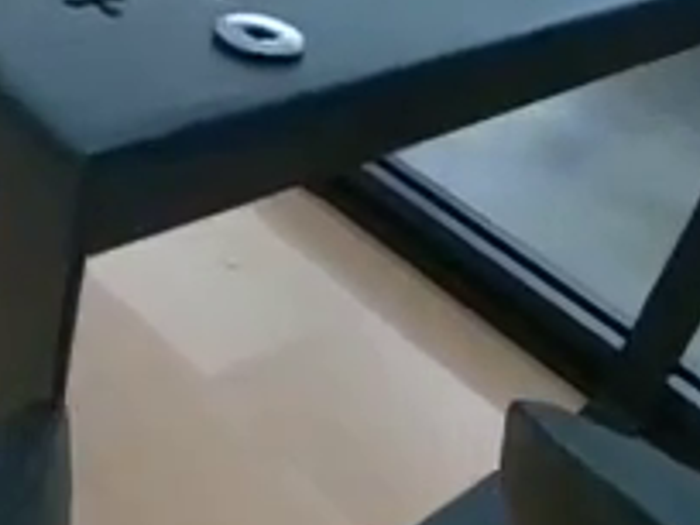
The camera sees the point at (660, 392) at a depth of 13.1 inches.
The camera sees the point at (605, 451) at a depth of 3.7 inches.
The camera sees the point at (142, 454) at a depth of 10.8 inches.
The camera sees the point at (499, 15) at a depth of 5.6 inches.
The camera sees the point at (650, 190) at a depth of 84.1 inches.
The camera sees the point at (440, 334) at a depth of 13.8 inches.
The range from the camera to the point at (320, 368) is 12.6 inches.
